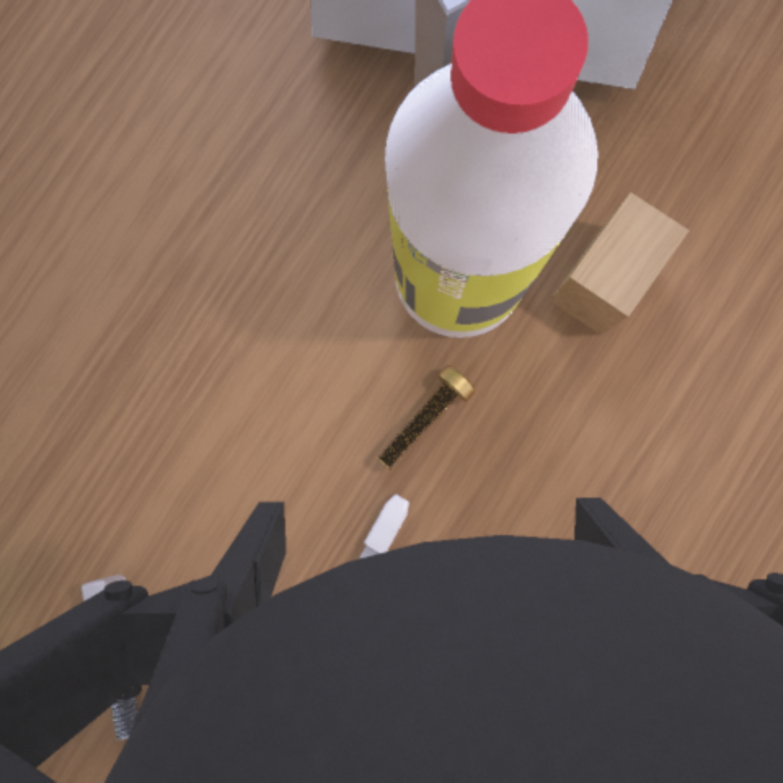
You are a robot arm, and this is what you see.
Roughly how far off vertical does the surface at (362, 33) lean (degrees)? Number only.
23
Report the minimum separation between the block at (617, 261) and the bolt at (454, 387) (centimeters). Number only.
5.9
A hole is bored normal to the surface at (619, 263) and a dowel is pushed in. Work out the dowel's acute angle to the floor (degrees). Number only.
90
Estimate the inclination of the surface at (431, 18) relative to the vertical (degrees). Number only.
0
